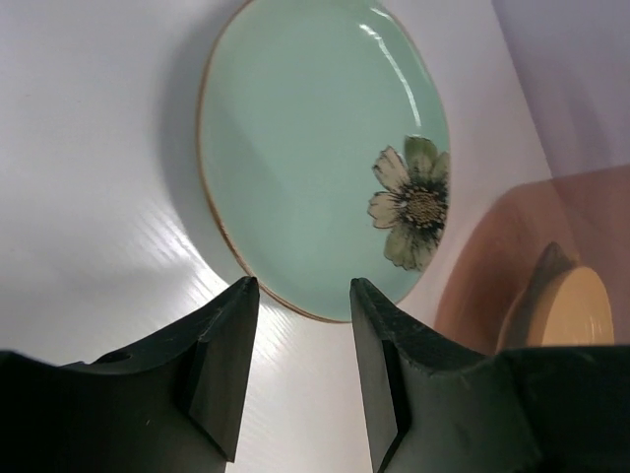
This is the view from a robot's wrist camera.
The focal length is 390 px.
Question: Please tell me the depth of the surface at (304, 135) as seen from the camera. No need to be exact.
Answer: ~0.22m

Question: Please tell me the depth of the surface at (304, 396) as seen from the camera. No need to be exact.
Answer: ~0.23m

Question: Please tell me the depth of the surface at (326, 188) as seen from the camera. No need to be exact.
Answer: ~0.23m

Question: Please tell me the depth of the surface at (161, 319) as seen from the camera. No need to be exact.
Answer: ~0.18m

Question: Please tell me the depth of the surface at (339, 369) as seen from the camera. No need to be exact.
Answer: ~0.25m

Question: Please tell me the depth of the surface at (62, 63) as seen from the camera. No need to be exact.
Answer: ~0.15m

Question: Report the depth value at the surface at (208, 101). No need to be exact.
Answer: ~0.18m

